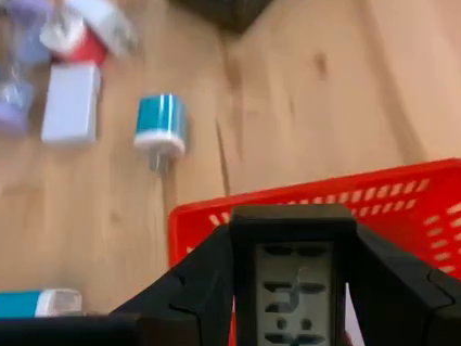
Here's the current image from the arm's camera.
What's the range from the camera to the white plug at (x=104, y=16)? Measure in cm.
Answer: 26
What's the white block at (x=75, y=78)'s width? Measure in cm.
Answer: 4
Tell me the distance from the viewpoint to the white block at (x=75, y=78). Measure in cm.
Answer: 27
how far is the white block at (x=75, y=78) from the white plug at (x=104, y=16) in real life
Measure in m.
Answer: 0.05
